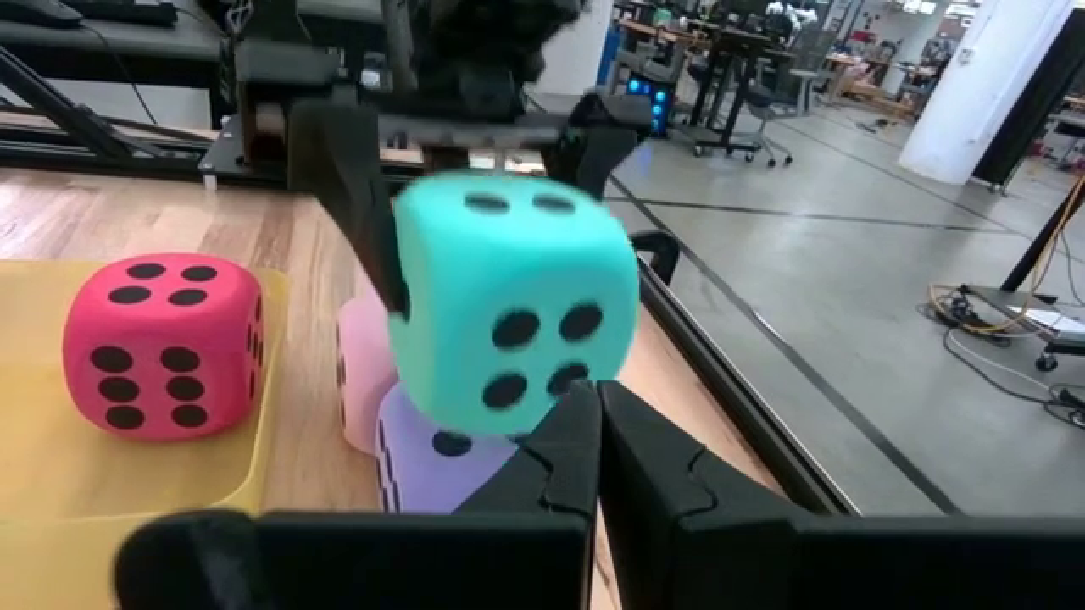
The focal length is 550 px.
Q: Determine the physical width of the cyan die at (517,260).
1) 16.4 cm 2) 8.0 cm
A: 2
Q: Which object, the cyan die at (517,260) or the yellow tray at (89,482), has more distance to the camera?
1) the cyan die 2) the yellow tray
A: 2
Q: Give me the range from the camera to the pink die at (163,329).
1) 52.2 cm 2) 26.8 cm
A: 2
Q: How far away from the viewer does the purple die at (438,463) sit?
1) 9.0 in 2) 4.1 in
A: 1
